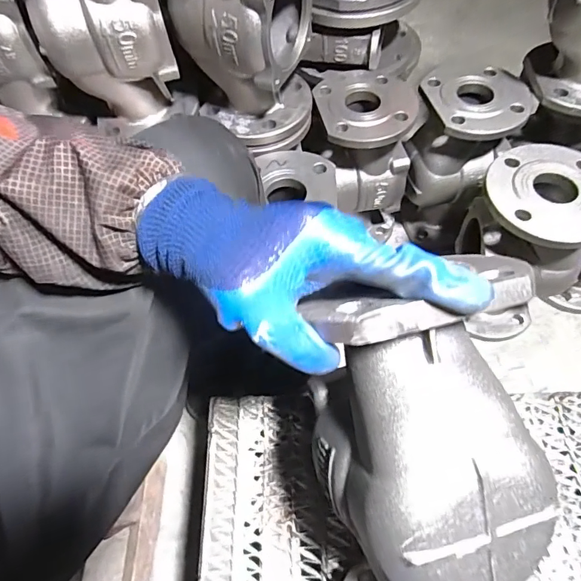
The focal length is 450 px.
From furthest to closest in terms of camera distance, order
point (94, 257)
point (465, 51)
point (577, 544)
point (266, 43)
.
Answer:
point (465, 51) > point (266, 43) > point (577, 544) > point (94, 257)

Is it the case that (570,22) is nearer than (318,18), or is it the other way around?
(570,22)

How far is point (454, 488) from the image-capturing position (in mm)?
236

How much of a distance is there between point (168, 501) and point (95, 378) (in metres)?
0.393

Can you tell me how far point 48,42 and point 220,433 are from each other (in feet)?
1.566

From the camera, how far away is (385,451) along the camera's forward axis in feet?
0.831

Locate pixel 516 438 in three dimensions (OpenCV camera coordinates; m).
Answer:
(0.126, 0.083, 0.250)

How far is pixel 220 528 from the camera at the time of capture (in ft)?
1.444

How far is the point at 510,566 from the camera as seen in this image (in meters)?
0.251

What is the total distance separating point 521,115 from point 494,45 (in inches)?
23.01

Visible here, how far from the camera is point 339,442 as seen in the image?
30.3 centimetres

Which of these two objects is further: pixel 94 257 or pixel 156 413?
pixel 156 413

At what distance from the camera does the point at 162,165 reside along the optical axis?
25.6 cm

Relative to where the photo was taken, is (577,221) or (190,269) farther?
(577,221)

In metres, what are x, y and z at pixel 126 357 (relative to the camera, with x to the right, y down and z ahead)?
(-0.117, 0.048, 0.320)

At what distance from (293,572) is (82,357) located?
0.939 ft

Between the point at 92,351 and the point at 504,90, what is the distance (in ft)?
2.112

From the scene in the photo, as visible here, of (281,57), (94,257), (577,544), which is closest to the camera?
(94,257)

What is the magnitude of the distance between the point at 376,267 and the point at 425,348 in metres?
0.069

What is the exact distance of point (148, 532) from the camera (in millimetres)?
598

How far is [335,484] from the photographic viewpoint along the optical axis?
0.297 m

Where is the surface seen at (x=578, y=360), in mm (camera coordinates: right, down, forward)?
(460, 112, 714)

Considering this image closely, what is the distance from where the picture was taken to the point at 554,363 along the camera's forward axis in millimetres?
713
